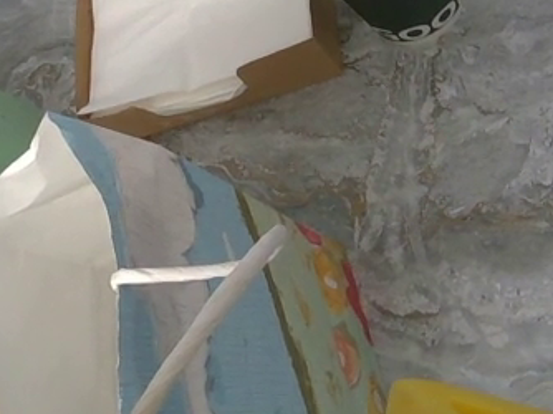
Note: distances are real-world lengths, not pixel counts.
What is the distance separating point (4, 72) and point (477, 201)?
503 millimetres

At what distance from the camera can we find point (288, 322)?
0.301 meters

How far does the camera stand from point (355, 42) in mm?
476

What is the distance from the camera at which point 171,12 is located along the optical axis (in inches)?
20.01

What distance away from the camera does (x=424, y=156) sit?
433 millimetres

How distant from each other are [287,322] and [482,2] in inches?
10.59

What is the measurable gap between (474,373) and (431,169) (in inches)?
4.92

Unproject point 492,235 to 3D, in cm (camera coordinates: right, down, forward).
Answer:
(12.6, 1.6, 40.3)

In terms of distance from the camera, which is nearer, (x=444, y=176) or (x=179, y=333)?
(x=179, y=333)

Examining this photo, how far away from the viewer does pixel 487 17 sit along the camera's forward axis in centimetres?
43.7

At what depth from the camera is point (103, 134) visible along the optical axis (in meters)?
0.224

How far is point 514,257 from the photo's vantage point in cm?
39.5

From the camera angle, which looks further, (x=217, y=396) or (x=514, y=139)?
(x=514, y=139)

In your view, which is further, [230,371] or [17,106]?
[17,106]

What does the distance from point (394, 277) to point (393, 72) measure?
0.142 m

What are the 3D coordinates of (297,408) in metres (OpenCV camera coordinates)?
(0.008, 0.083, 0.275)

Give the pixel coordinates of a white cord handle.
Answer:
[199, 320]

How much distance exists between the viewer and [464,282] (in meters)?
0.403
